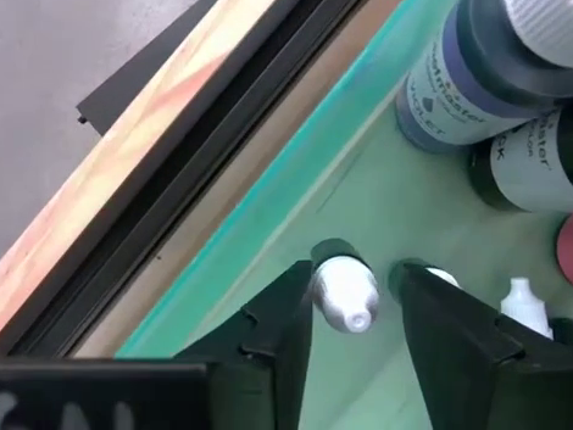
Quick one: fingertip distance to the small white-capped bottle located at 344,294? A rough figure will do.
Distance is 0.01 m.
